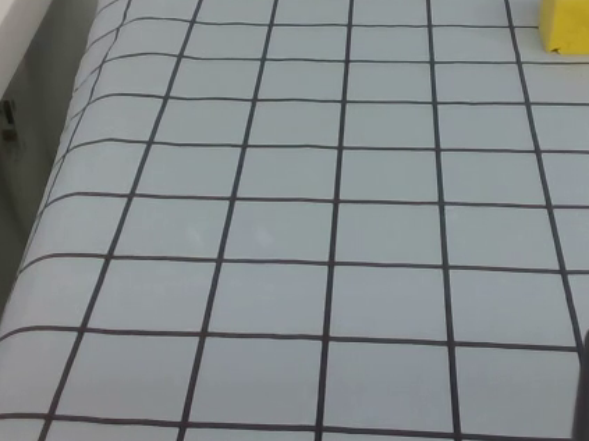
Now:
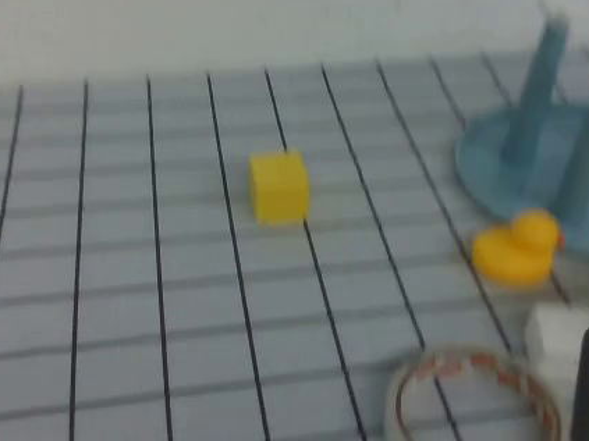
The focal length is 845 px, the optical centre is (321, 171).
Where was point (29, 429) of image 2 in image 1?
[292, 215]
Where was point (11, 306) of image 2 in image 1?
[277, 103]
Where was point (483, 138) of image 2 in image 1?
out of view
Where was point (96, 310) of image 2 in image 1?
[365, 118]
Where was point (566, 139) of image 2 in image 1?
out of view
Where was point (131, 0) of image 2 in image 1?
out of view
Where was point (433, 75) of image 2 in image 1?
out of view
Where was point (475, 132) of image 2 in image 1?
out of view
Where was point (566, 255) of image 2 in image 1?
out of view
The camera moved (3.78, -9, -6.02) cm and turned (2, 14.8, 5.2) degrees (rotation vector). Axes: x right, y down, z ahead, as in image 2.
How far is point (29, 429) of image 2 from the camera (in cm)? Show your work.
Same point in image 1: (292, 215)
Lens distortion: small
Without the rotation = (292, 215) rotated by (-2, -14.8, -5.2) degrees = (72, 260)
Shift in y = 260 - 429 = -169 px
Pixels from centre = 260 - 171 = 89 px
Depth = (focal length · move down - pixels from centre · move ahead) / shift = (845 · (-9) - 89 · (-6.02)) / (-169) = (-7605 - (-535.78)) / (-169) = -7069.22 / (-169) = 41.8 cm
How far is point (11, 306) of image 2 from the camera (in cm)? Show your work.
Same point in image 1: (277, 103)
Lens distortion: small
Without the rotation = (277, 103) rotated by (-2, -14.8, -5.2) degrees = (46, 145)
Shift in y = 145 - 306 = -161 px
Pixels from centre = 145 - 171 = -26 px
Depth = (focal length · move down - pixels from centre · move ahead) / shift = (845 · (-9) - (-26) · (-6.02)) / (-161) = (-7605 - 156.52) / (-161) = -7761.52 / (-161) = 48.2 cm
